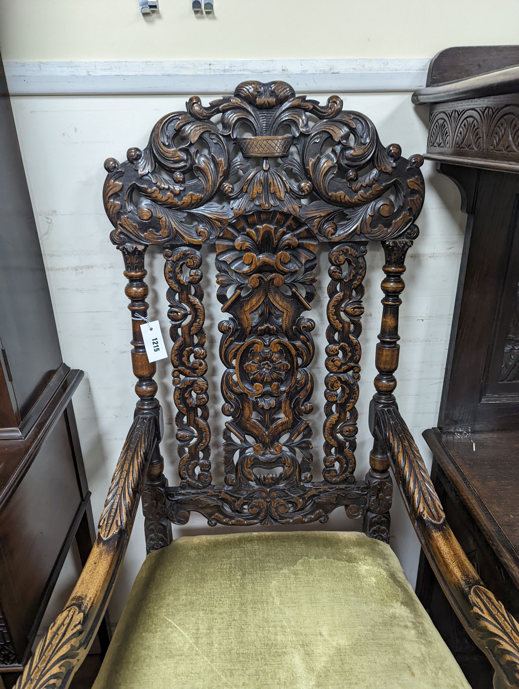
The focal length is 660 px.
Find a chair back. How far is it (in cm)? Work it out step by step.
Location: (265, 295)
Edges: (262, 85), (269, 522)
Span in pixels = sqrt((269 - 262)^2 + (522 - 85)^2) = 437 px
True span ≈ 69.9 cm
Depth = focal length * true span / span in pixels = 660 * 69.9 / 437 = 105.6 cm
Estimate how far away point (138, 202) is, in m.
1.036
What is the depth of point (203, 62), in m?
1.027
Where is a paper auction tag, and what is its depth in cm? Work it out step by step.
Location: (153, 341)
Edges: (149, 322), (158, 360)
Span in pixels = sqrt((158 - 149)^2 + (360 - 322)^2) = 39 px
True span ≈ 6.4 cm
Depth = focal length * true span / span in pixels = 660 * 6.4 / 39 = 108.3 cm
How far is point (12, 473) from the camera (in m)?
0.940
